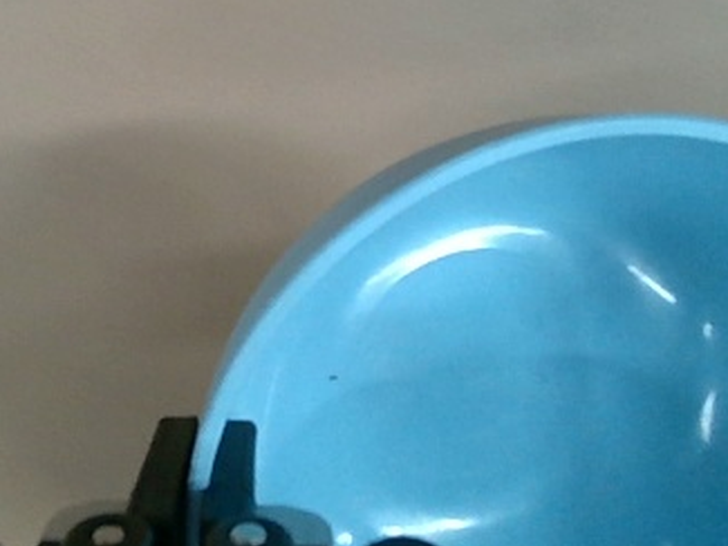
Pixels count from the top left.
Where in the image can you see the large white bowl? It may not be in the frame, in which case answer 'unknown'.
unknown
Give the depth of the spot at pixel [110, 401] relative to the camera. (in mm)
about 271 millimeters
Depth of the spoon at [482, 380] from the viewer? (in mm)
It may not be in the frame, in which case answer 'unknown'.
unknown
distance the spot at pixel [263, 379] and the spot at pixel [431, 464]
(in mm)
about 42 millimeters
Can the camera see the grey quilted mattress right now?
no
